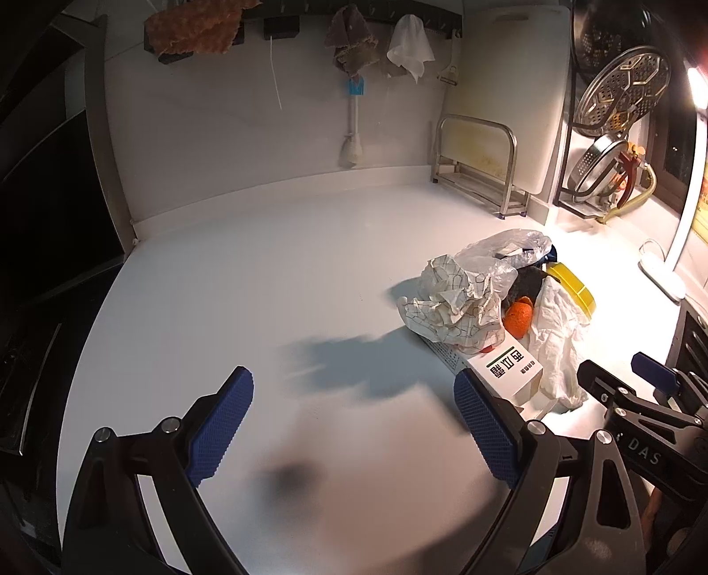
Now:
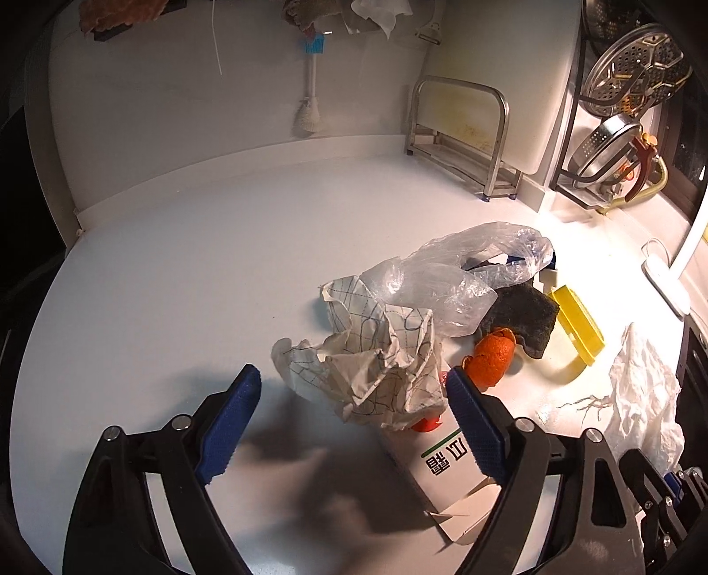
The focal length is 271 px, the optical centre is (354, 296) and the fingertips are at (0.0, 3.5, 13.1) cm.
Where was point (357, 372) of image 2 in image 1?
[453, 298]
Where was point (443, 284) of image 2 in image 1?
[483, 267]
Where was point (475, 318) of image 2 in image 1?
[505, 287]
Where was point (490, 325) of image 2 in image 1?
[514, 298]
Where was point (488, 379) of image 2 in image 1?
[518, 330]
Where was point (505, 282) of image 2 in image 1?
[522, 263]
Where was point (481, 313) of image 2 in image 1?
[509, 284]
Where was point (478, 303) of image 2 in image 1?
[506, 277]
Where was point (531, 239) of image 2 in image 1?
[536, 238]
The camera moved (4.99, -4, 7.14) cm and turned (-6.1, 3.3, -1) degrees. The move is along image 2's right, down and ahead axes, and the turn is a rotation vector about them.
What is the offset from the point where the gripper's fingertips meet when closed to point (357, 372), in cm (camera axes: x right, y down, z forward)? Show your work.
Match in image 1: (453, 298)
Lens distortion: small
Without the rotation = (453, 298) rotated by (6.1, -3.3, 1) degrees = (436, 271)
Parallax in y = 271 - 372 = -101 px
Pixels from centre = 271 - 296 = -25 px
Depth = (focal length * move down - pixels from centre * move ahead) / parallax = (271 * (-4) - (-25) * 7.14) / (-101) = (-1084 - (-178.5)) / (-101) = -905.5 / (-101) = 9.0 cm
Right of the camera = (x - centre x) * depth / focal length = (357 - 354) * 9.0 / 271 = 0.1 cm
Down from the camera = (y - centre y) * depth / focal length = (372 - 296) * 9.0 / 271 = 2.5 cm
From the fingertips = (right, down, depth) - fingertips = (0.1, 2.5, 9.0) - (0.0, 3.5, 13.1) = (0.1, -1.0, -4.1) cm
Between the fingers? no
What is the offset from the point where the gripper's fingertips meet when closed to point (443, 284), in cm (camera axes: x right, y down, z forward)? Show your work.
Match in image 1: (483, 267)
Lens distortion: too large to triangulate
Depth: about 14.6 cm
Right of the camera: about 5.0 cm
Down from the camera: about -0.6 cm
From the fingertips = (right, down, depth) - fingertips = (5.0, -0.6, 14.6) - (0.0, 3.5, 13.1) = (5.0, -4.1, 1.5) cm
Between the fingers? no
